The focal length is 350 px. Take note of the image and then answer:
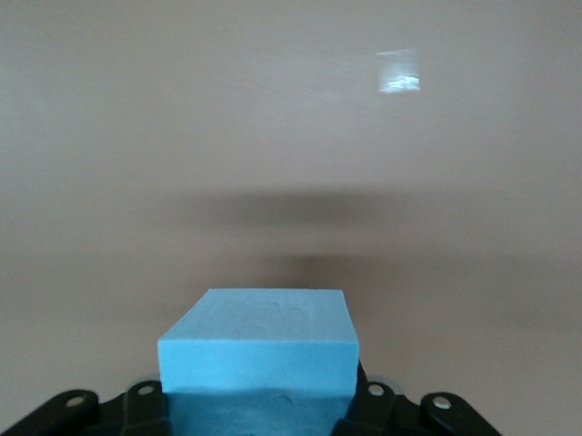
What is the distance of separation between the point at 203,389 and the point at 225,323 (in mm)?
21

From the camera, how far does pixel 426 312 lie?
29.6 cm

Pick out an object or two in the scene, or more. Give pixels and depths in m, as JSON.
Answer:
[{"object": "blue block", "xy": [259, 349], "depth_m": 0.106}]

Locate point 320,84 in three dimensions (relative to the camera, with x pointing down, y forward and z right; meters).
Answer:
(-0.101, 0.258, 0.020)

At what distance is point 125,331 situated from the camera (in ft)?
1.071

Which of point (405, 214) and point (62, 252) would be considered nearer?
point (405, 214)

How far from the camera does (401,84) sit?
0.831ft

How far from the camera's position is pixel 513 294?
28.6 cm

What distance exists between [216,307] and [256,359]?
3.4cm

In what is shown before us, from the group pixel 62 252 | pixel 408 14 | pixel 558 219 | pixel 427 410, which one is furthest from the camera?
pixel 62 252

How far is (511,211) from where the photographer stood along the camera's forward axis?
0.883 feet

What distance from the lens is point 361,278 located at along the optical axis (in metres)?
0.294

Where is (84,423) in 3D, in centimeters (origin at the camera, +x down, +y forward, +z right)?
(5.7, 9.9, -6.0)

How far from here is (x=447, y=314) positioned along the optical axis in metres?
0.295

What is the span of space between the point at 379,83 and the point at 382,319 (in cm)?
19.1

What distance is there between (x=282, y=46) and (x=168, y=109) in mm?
99

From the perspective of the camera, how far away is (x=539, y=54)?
241 millimetres

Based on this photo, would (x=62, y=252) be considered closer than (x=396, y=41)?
No
